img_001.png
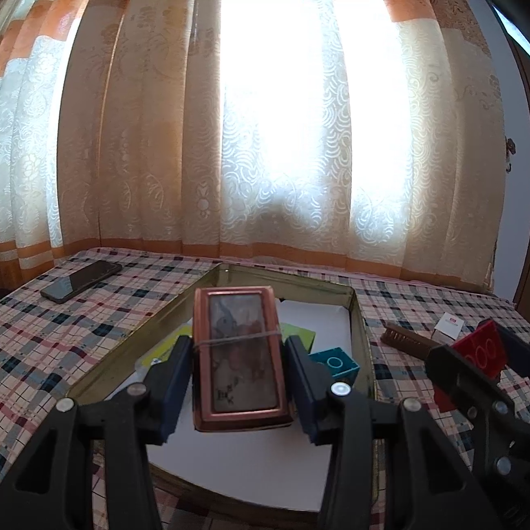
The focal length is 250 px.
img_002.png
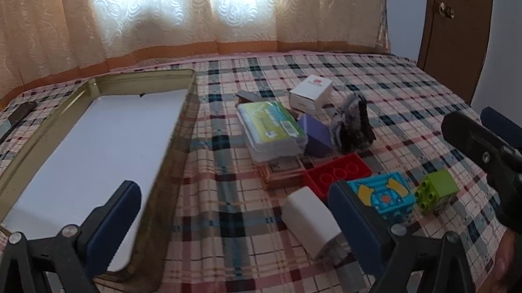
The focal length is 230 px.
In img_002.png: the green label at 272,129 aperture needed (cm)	5.3
